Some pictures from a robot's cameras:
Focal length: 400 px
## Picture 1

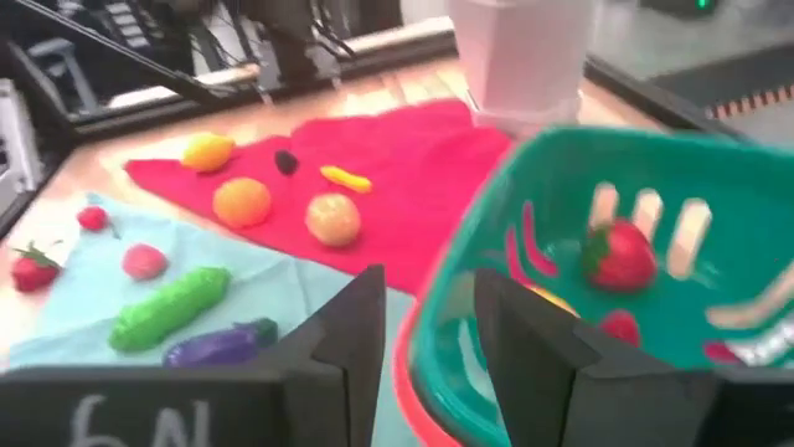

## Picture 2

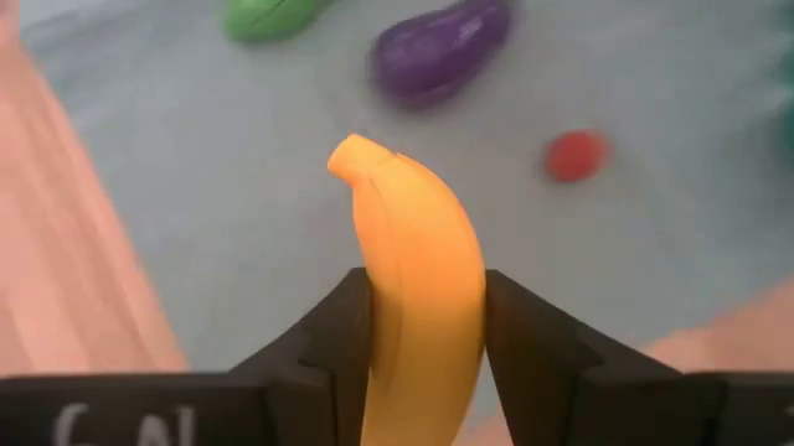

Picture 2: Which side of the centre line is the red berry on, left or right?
right

